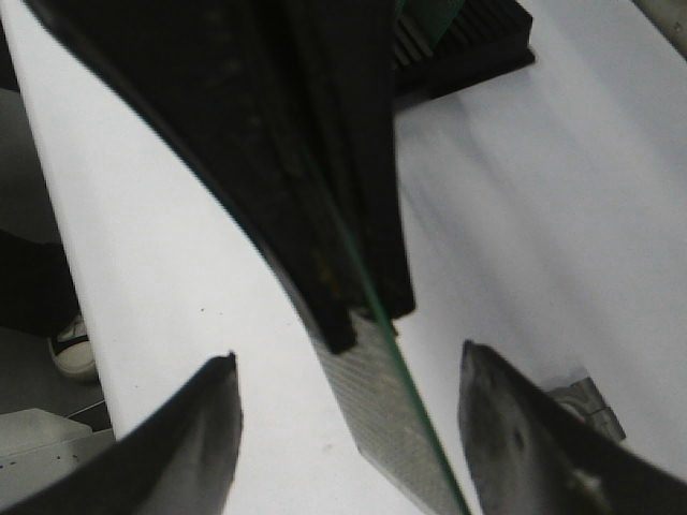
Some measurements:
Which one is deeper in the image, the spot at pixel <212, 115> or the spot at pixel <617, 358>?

spot at pixel <617, 358>

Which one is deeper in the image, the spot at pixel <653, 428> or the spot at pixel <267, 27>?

spot at pixel <653, 428>

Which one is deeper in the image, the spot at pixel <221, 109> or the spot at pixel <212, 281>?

spot at pixel <212, 281>

